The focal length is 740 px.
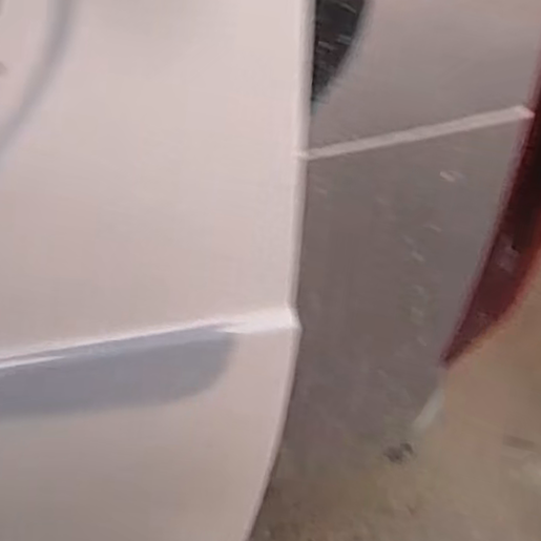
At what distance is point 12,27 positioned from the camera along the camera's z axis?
1.304 feet

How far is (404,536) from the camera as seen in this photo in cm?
160.5

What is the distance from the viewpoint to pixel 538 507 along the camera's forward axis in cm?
165.2

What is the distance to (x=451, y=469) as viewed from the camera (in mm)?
1675

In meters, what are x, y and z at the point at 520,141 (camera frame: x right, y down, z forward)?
(0.239, -0.123, 0.728)

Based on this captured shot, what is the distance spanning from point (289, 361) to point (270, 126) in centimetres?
19.8

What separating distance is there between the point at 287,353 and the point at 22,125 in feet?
0.835

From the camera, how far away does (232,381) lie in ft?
1.938

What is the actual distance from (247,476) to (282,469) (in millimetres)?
939

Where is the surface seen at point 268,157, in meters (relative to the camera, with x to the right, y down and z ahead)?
(-0.001, -0.070, 0.471)

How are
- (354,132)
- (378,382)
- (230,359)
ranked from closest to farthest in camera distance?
(230,359)
(354,132)
(378,382)

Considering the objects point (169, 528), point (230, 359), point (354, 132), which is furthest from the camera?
point (169, 528)

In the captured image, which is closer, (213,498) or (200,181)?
(200,181)

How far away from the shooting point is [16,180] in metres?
0.457

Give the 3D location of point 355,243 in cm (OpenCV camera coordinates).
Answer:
(9.0, -2.8, 78.9)

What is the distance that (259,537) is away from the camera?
1.622 metres

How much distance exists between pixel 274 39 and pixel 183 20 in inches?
2.04

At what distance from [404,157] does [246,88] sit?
30.7 centimetres

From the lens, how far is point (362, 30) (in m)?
0.605

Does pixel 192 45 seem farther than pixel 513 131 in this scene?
No

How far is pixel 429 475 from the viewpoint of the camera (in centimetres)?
167.1

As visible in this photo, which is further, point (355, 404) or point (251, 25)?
point (355, 404)
